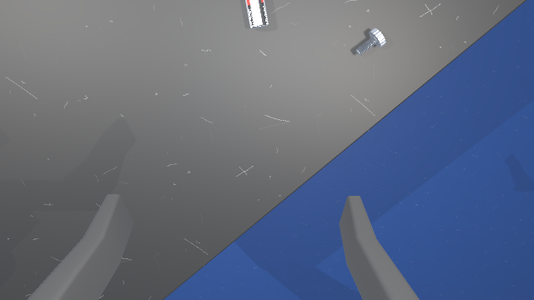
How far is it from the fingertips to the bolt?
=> Around 27.2cm.
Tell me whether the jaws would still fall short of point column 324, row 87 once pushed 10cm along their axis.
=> Yep.
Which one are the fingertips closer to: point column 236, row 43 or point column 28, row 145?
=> Point column 236, row 43.
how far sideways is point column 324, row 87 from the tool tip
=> 7.2cm right.
